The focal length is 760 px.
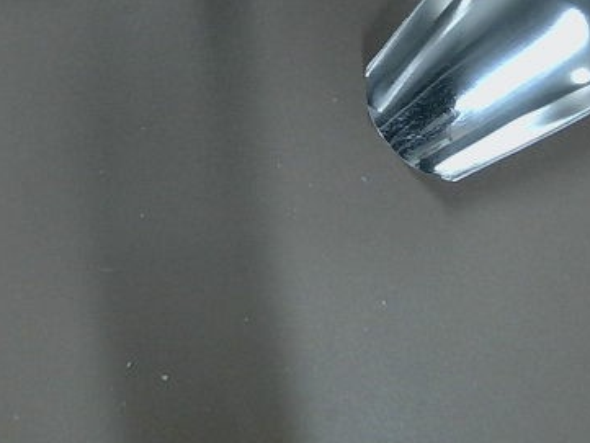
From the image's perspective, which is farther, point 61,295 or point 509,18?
point 61,295

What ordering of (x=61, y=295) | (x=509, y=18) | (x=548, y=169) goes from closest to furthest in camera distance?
(x=509, y=18), (x=548, y=169), (x=61, y=295)

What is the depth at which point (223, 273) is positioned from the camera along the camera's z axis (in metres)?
0.390

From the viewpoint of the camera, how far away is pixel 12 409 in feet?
1.331

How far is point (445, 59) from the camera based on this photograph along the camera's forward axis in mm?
355

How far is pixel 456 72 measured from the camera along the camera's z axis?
1.167 ft

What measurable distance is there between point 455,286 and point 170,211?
0.149 m

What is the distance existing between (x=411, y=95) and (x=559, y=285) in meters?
0.121

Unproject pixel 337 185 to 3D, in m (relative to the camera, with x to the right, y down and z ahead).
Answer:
(0.022, -0.018, 0.381)

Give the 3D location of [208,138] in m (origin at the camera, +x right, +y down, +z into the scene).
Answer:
(-0.044, -0.043, 0.385)

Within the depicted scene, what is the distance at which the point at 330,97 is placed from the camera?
37.8cm

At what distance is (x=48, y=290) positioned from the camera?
39.9cm

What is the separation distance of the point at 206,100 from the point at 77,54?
2.78 inches

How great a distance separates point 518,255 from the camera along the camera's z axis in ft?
1.234

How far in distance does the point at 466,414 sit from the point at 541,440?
39 millimetres

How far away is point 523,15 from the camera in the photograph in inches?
13.62

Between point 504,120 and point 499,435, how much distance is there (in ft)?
0.519

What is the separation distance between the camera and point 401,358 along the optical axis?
1.266ft

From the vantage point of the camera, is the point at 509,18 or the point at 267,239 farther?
the point at 267,239

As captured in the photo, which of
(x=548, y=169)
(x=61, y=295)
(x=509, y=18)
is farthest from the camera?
(x=61, y=295)

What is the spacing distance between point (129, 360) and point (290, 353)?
8.2 cm

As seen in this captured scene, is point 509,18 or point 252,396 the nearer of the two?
point 509,18

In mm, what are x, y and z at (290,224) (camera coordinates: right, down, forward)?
(-2, 1, 385)
